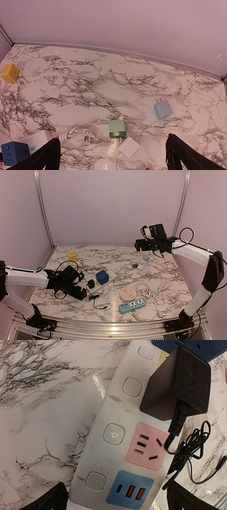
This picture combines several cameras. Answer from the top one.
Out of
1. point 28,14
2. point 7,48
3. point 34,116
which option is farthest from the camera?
point 7,48

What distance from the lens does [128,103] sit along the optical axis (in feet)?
1.140

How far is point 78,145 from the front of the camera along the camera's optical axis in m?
0.293

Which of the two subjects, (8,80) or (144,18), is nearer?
(144,18)

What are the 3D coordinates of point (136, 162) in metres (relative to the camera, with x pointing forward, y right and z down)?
(0.263, 0.067, 0.200)

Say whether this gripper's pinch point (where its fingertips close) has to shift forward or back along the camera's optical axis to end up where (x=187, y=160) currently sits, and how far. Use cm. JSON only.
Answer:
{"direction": "back", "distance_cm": 3.9}

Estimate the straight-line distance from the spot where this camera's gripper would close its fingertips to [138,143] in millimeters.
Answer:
205

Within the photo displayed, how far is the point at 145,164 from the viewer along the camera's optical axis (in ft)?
0.845

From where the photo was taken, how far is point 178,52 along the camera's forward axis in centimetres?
38.1

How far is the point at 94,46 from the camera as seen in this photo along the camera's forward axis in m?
0.487

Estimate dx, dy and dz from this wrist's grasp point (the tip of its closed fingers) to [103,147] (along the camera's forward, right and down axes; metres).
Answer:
(0.196, -0.019, 0.113)

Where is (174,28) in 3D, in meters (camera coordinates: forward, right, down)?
(0.311, 0.193, -0.169)

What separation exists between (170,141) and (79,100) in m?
0.313

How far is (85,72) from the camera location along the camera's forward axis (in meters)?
0.411

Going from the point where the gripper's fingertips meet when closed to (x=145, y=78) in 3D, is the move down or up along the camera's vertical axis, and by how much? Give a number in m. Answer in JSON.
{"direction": "up", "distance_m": 0.072}

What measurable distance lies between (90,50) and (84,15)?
0.142m

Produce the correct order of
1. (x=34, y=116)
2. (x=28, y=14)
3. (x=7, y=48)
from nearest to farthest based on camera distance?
(x=34, y=116) → (x=28, y=14) → (x=7, y=48)

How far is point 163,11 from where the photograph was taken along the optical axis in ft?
0.914

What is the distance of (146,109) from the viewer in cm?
33.4

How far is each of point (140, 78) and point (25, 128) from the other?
41.8cm

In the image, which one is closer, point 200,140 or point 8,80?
point 200,140

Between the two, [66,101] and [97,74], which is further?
[97,74]

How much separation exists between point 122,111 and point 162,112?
0.360 ft

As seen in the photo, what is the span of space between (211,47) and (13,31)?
952 millimetres

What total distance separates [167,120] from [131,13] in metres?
0.328

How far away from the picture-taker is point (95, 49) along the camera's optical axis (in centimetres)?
46.5

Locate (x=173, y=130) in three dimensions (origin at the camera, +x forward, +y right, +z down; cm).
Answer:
(29.5, 17.7, 12.9)
